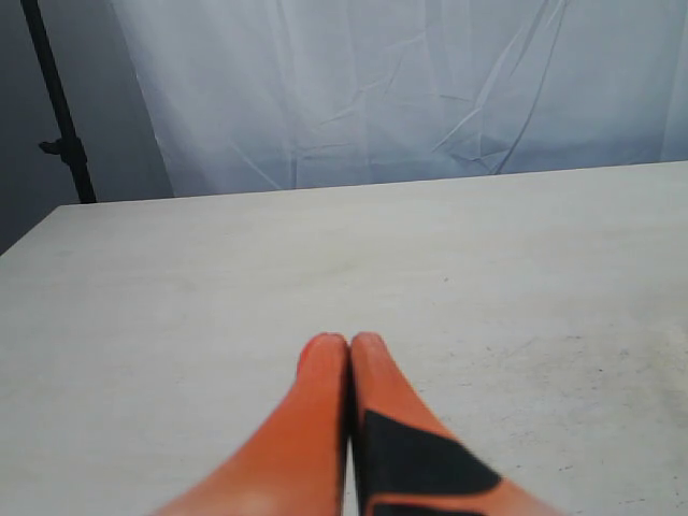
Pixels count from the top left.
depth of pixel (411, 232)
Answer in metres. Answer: Roughly 0.543 m.
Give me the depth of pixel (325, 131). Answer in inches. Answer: Somewhere near 27.1 in.
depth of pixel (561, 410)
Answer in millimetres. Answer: The camera is 335 mm from pixel (561, 410).
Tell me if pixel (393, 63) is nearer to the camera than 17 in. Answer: no
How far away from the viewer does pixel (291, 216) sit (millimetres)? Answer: About 597 mm.
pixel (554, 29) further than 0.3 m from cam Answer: yes
